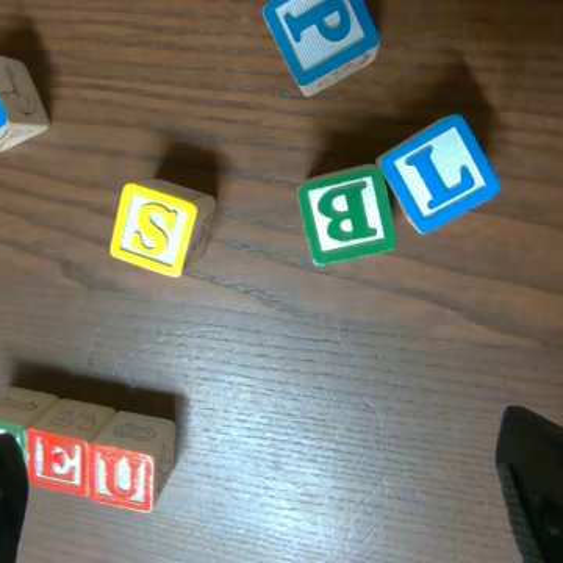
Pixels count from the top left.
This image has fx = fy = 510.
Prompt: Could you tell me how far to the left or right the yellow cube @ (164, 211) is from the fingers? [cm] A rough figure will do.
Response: My estimate is 3cm left.

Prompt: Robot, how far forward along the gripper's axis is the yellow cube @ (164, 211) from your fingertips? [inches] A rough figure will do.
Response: 4in more.

